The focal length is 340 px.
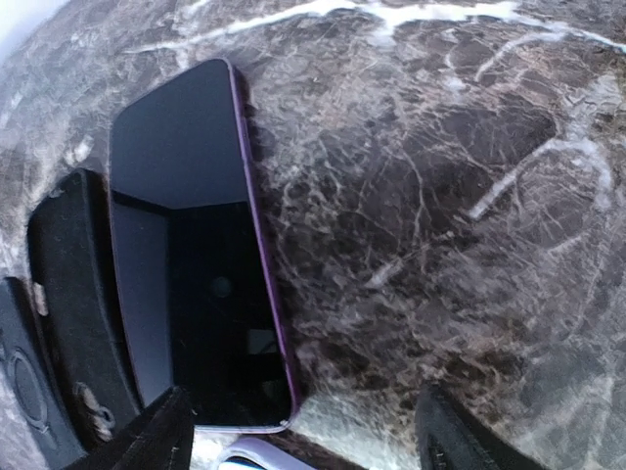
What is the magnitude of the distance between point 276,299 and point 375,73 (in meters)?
0.09

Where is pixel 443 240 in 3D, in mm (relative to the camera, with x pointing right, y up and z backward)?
(43, -1, -98)

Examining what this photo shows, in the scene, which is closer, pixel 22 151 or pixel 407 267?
pixel 407 267

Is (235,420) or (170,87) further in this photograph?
(170,87)

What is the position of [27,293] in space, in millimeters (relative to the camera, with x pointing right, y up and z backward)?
(-188, -39, -172)

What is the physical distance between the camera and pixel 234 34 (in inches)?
5.05

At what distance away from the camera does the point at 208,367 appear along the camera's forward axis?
4.44 inches

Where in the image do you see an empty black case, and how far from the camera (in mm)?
[78,323], 141 mm

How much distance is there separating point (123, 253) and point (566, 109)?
0.590 ft

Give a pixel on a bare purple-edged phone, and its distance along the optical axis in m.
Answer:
(191,245), 0.118 m

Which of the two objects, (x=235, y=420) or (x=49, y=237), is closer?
(x=235, y=420)

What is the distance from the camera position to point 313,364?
0.11 meters

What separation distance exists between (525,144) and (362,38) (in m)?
0.07

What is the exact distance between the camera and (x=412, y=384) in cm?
9.8

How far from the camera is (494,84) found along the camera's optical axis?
0.308 feet

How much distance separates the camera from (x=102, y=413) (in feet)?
0.45

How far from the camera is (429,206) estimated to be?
10.0 centimetres

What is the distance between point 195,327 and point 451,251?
9.2cm

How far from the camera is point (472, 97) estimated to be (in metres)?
0.10
